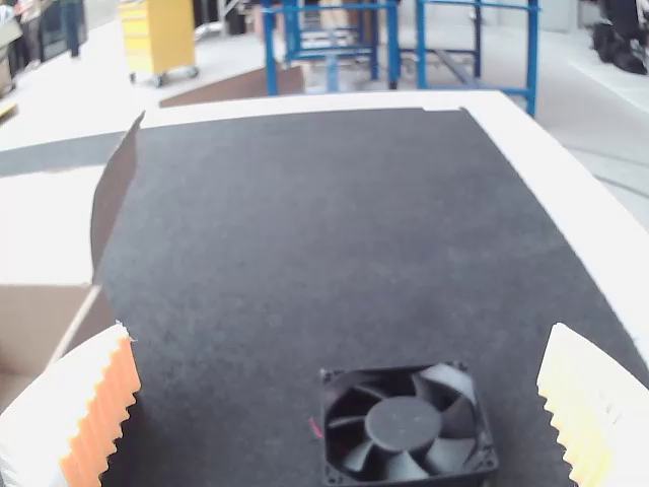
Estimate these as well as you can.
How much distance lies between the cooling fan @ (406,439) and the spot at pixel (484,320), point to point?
16.7 cm

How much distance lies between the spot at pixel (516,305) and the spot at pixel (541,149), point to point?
42.0 cm

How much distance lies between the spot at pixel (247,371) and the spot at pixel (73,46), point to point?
744.3 cm

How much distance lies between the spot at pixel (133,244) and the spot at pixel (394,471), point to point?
39.9 cm

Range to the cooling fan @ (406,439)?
28.9 cm

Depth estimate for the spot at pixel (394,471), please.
27.5 cm

